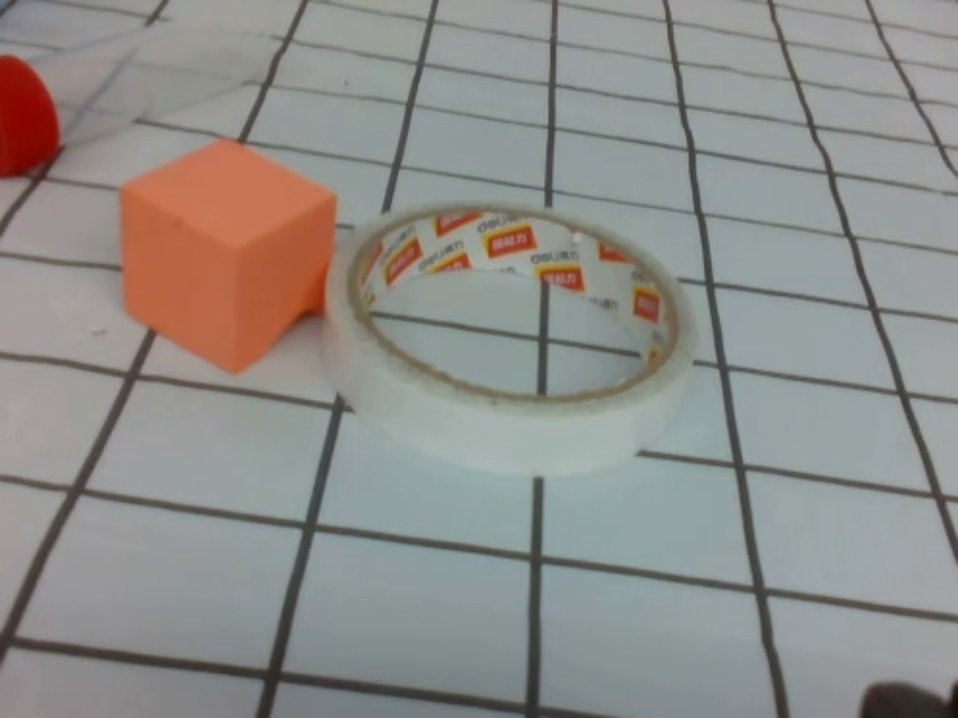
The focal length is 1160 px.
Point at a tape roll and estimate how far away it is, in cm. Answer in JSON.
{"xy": [474, 426], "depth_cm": 25.5}
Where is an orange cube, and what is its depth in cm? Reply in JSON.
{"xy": [226, 230], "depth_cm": 25.6}
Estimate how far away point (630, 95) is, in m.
0.423
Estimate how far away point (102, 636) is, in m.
0.214
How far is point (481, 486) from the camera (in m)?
0.259
